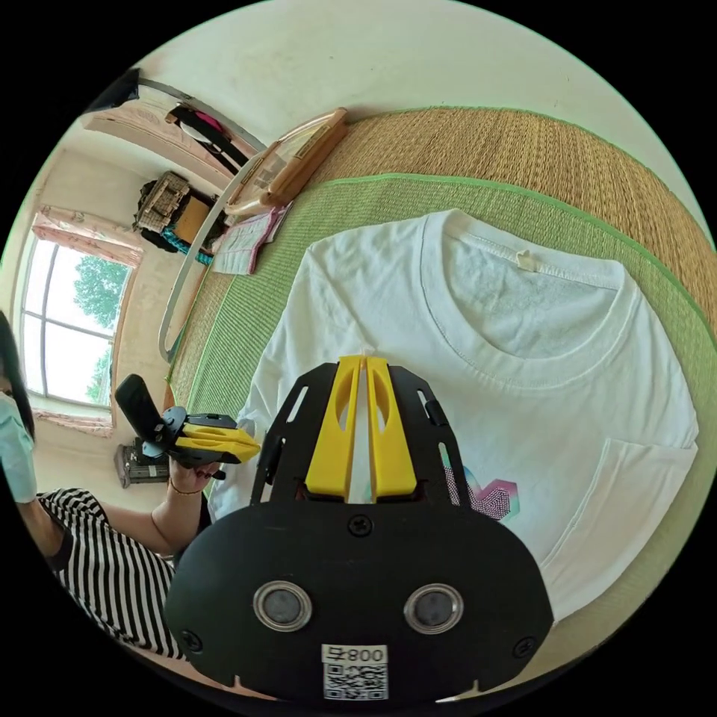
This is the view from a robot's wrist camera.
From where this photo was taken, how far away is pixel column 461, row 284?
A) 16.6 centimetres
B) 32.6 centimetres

A)

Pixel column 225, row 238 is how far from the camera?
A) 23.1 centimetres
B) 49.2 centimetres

B)

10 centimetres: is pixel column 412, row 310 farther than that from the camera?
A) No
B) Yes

B)

